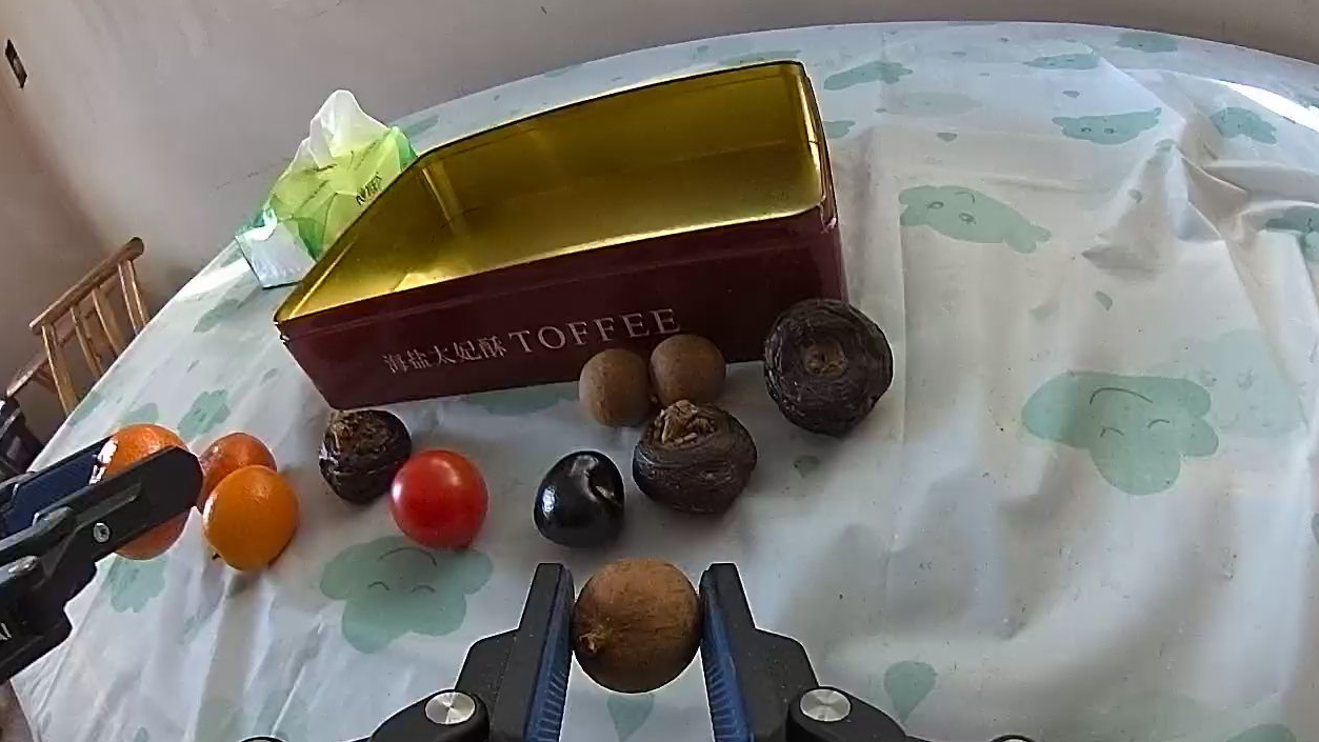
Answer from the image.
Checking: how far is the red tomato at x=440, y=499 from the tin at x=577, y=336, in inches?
approximately 3.0 inches
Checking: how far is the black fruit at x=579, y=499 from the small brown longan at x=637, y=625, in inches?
approximately 2.7 inches
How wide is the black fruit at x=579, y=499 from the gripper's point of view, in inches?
approximately 1.0 inches
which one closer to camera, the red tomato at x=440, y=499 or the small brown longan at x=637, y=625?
the small brown longan
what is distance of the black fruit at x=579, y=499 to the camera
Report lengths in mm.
approximately 170 millimetres
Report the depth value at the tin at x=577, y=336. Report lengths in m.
approximately 0.223 metres
